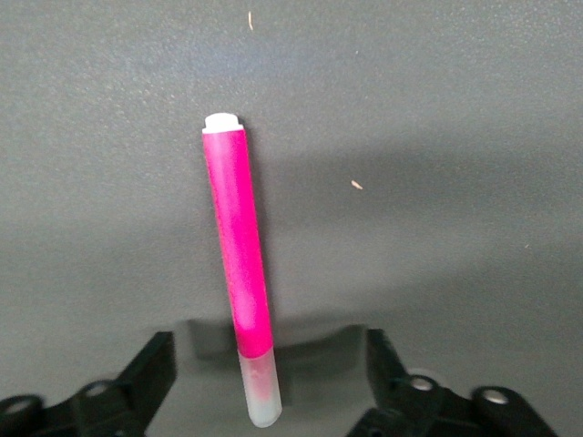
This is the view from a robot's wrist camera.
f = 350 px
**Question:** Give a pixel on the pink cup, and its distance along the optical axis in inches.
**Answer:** I'd need a view that shows the pink cup, and this one doesn't.

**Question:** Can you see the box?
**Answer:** no

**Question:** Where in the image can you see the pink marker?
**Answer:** [238, 264]

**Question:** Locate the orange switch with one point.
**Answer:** I can't spot any orange switch.

